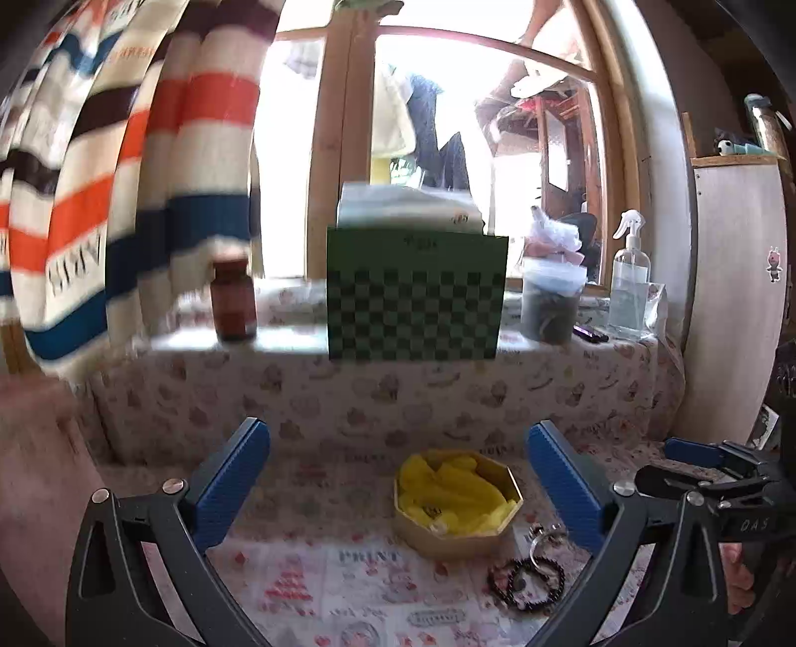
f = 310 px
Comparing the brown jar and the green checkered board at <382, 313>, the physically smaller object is the brown jar.
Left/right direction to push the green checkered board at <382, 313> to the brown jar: left.
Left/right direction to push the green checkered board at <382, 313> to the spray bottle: right.
